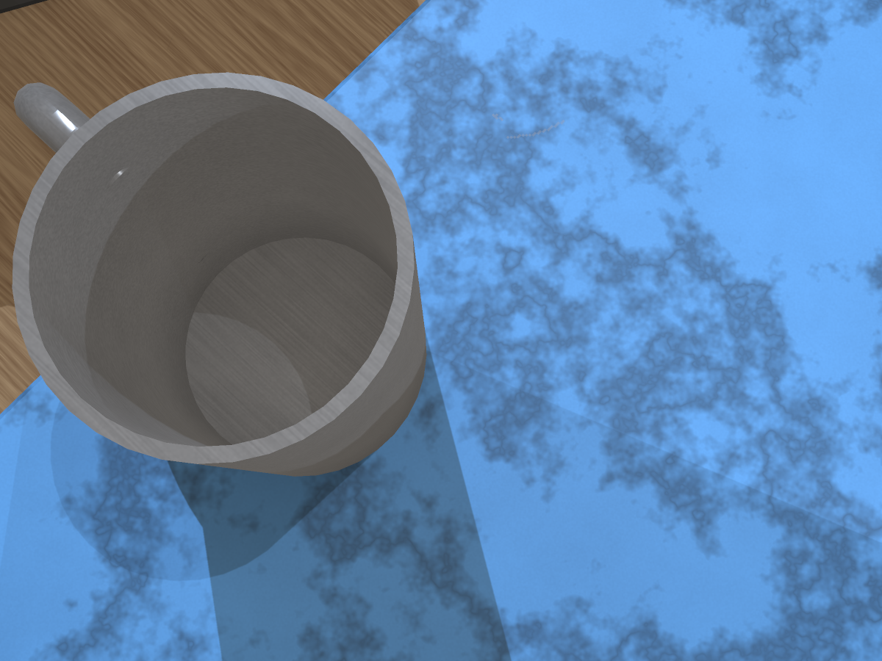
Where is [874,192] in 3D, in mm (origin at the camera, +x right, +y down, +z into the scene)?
(130, -42, 286)

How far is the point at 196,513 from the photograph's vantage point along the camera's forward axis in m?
0.271

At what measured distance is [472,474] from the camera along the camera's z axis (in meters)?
0.273

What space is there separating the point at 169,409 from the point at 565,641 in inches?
4.94

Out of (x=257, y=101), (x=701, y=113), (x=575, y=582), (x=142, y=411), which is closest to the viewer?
(x=257, y=101)

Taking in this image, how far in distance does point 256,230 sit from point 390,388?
0.090 m

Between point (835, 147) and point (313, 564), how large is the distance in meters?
0.199

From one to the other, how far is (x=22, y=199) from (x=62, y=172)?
120.4cm

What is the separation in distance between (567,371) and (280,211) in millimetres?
94

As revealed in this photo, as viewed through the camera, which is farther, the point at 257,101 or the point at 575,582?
the point at 575,582

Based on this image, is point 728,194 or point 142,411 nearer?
point 142,411

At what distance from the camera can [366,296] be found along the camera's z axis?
0.278 m

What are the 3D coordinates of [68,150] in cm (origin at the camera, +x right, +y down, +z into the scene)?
(-6.9, -3.3, 17.6)

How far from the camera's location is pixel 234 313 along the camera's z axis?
0.908 ft

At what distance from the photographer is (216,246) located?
0.262m

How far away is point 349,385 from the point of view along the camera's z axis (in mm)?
168

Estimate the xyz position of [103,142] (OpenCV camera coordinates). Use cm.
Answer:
(-6.4, -3.6, 18.0)

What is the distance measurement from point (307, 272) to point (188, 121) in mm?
93

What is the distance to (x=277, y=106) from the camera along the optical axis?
18.2cm

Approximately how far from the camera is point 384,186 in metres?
0.174

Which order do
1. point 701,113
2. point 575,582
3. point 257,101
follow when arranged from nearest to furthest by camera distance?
point 257,101
point 575,582
point 701,113

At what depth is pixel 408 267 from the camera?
0.171 meters
